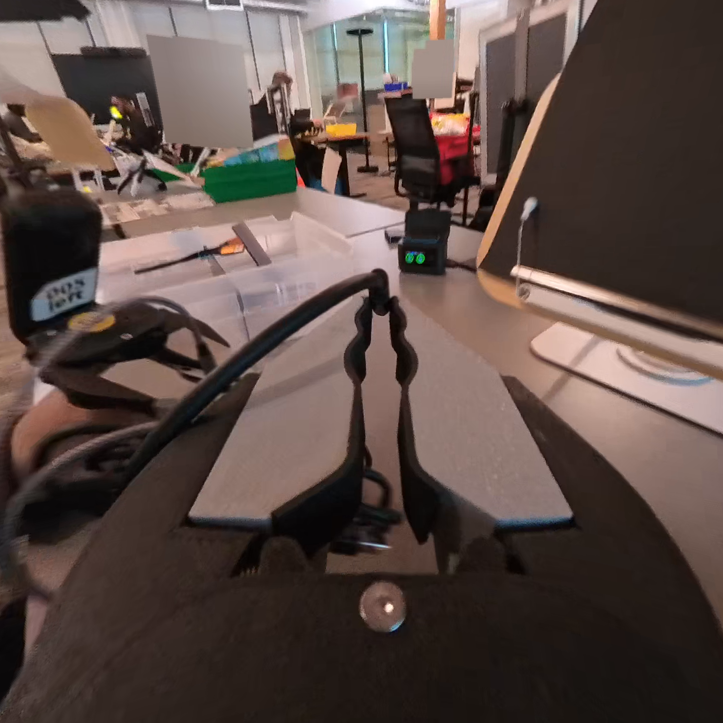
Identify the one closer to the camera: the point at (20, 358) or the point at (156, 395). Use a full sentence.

Measured from the camera, the closer of the point at (20, 358) and the point at (156, 395) is the point at (156, 395).

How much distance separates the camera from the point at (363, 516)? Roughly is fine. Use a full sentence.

Measured from the camera, the point at (363, 516) is 25 cm away.

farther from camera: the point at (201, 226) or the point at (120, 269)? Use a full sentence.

Of the point at (201, 226) and the point at (120, 269), the more remote from the camera is the point at (201, 226).

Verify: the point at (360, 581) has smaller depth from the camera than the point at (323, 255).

yes

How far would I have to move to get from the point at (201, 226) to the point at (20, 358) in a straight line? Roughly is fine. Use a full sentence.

The distance of the point at (201, 226) from the point at (20, 358) is about 173 cm.

